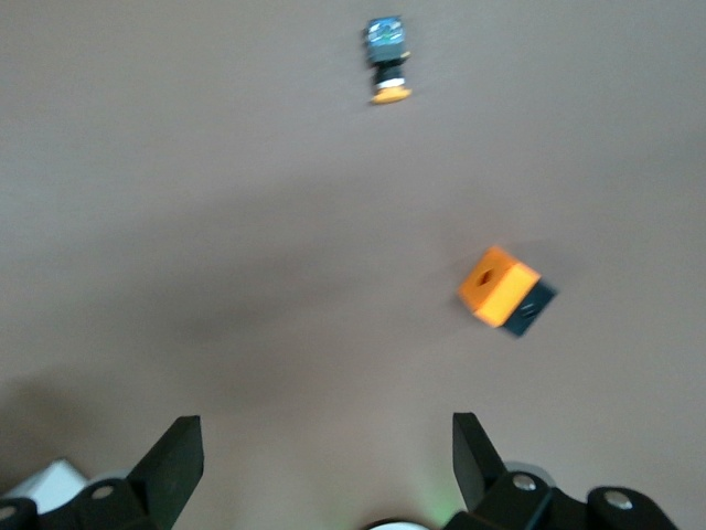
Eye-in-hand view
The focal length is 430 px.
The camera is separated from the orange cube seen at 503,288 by 0.473 metres.
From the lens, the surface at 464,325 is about 0.565 metres away.
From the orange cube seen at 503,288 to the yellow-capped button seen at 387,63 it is 0.270 metres.
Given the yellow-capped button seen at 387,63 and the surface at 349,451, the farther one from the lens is the surface at 349,451.
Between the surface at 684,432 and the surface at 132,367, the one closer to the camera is the surface at 132,367.
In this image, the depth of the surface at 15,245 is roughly 0.498 metres.
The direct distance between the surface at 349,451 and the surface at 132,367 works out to 0.319 metres.
